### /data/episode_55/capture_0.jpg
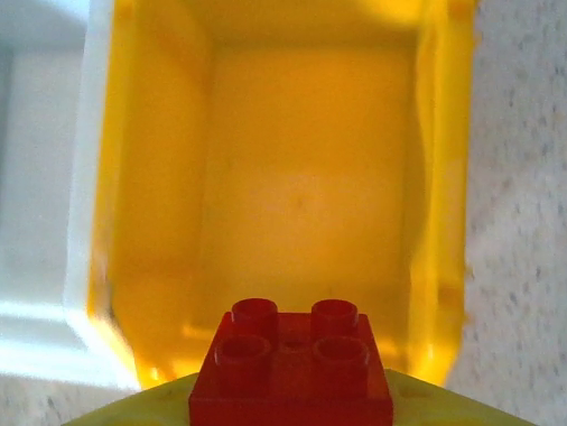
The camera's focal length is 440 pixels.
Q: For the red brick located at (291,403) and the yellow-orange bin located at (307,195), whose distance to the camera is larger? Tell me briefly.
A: The yellow-orange bin is further.
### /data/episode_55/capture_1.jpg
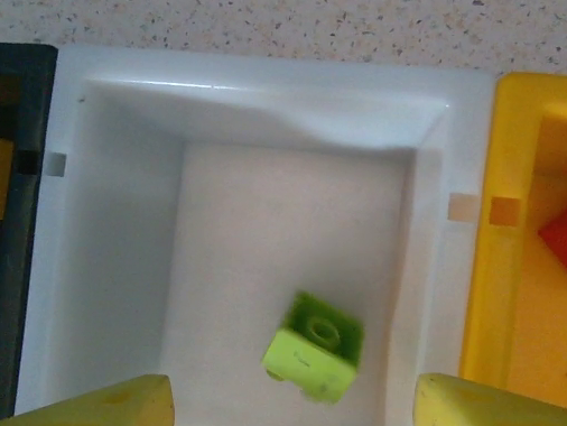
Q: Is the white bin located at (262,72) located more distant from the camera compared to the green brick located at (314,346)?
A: no
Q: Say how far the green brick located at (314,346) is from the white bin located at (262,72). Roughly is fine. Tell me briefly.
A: Roughly 9 cm.
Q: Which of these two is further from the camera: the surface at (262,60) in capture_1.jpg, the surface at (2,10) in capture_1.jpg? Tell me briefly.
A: My answer is the surface at (2,10) in capture_1.jpg.
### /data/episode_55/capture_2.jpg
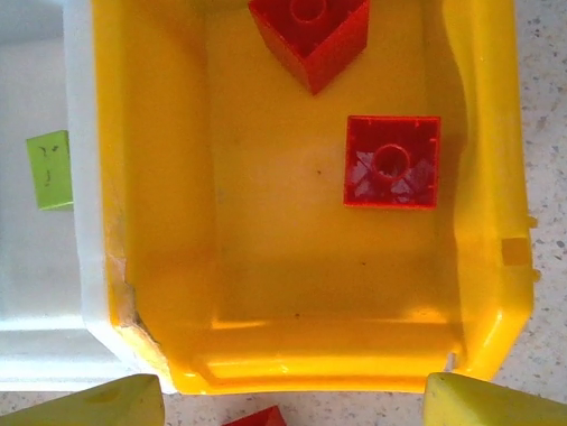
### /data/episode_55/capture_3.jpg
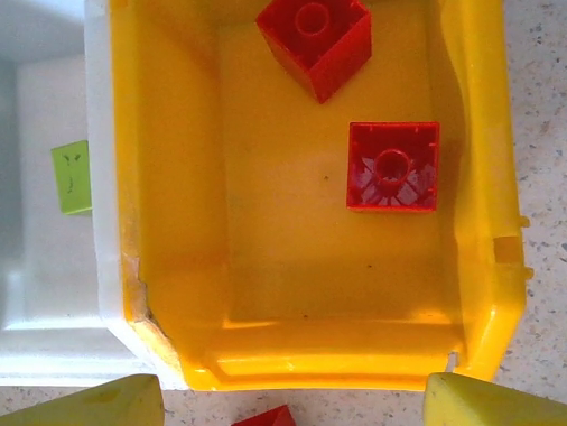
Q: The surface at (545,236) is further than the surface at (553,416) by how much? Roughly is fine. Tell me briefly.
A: 12 cm more distance.
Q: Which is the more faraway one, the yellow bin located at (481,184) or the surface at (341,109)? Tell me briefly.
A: The surface at (341,109) is farther.
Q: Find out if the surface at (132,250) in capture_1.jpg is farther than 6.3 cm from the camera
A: yes
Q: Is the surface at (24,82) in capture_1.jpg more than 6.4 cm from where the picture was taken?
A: yes
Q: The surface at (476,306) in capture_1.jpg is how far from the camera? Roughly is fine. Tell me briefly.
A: 11 cm from the camera.
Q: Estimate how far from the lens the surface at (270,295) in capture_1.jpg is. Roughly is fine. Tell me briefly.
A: The surface at (270,295) in capture_1.jpg sits about 19 cm away.
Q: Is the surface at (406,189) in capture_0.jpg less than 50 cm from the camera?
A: yes
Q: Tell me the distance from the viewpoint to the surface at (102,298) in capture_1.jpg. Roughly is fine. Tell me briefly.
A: Depth: 14 cm.
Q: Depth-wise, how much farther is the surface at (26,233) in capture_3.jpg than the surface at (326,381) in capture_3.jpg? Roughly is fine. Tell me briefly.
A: I'd say 7 cm.
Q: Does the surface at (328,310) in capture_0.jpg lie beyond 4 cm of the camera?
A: yes
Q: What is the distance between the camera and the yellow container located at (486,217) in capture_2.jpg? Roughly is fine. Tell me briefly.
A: 12 cm from the camera.
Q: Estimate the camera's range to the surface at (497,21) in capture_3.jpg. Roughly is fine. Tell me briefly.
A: That's 12 cm.
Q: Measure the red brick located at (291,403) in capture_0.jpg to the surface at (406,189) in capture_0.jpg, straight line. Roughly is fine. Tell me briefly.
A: I get 15 cm.
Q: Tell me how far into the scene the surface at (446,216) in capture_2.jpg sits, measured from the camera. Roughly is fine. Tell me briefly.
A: That's 17 cm.
